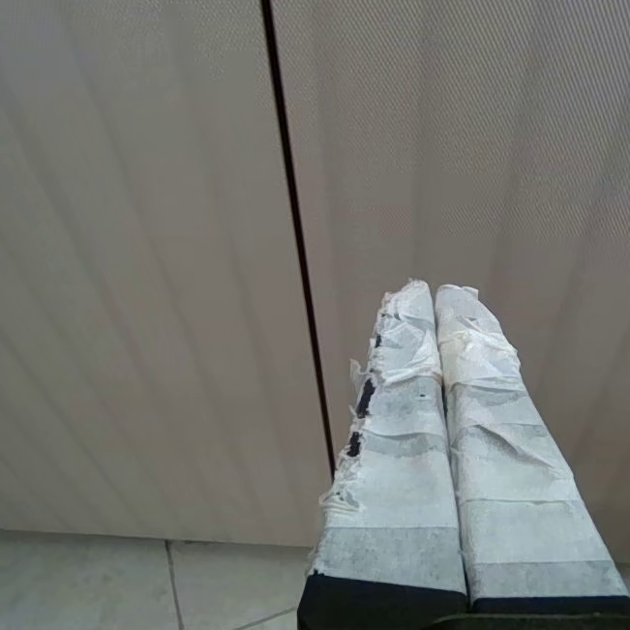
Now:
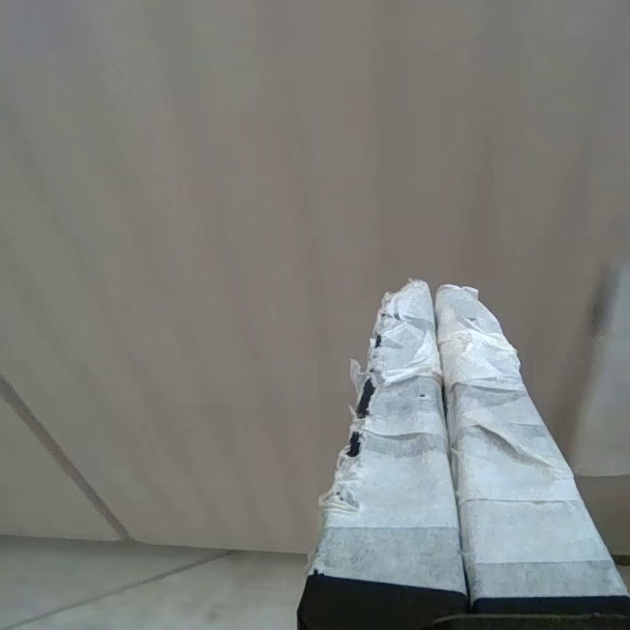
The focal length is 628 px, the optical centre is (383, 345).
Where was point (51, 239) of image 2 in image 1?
[489, 250]
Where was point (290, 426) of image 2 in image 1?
[603, 433]
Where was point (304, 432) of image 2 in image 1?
[614, 439]
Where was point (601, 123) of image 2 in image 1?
out of view
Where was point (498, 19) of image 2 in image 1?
out of view
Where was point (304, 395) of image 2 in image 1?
out of view
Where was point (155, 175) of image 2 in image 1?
out of view
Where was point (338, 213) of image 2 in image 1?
out of view
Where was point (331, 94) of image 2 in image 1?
out of view
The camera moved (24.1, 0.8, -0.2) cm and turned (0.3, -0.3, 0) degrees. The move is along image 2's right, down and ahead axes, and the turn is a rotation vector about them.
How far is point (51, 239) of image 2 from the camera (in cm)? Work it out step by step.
Same point in image 1: (489, 250)
Lens distortion: small
With the camera's turn undone = (489, 250) rotated by (-0.3, 0.3, 0) degrees = (492, 253)
Shift in x = 492 - 51 = 441 px
Pixels from centre = 492 - 383 = 109 px
Depth = (focal length × move right - pixels from centre × move ahead) / shift = (628 × 24.1 - 109 × (-0.2)) / 441 = (15134.8 - (-21.8)) / 441 = 15156.6 / 441 = 34.4 cm
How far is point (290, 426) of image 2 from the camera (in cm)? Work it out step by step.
Same point in image 1: (603, 433)
Lens distortion: small
With the camera's turn undone = (603, 433) rotated by (-0.3, 0.3, 0) degrees = (607, 437)
Shift in x = 607 - 290 = 317 px
Pixels from centre = 607 - 383 = 224 px
Depth = (focal length × move right - pixels from centre × move ahead) / shift = (628 × 24.1 - 224 × (-0.2)) / 317 = (15134.8 - (-44.8)) / 317 = 15179.6 / 317 = 47.9 cm
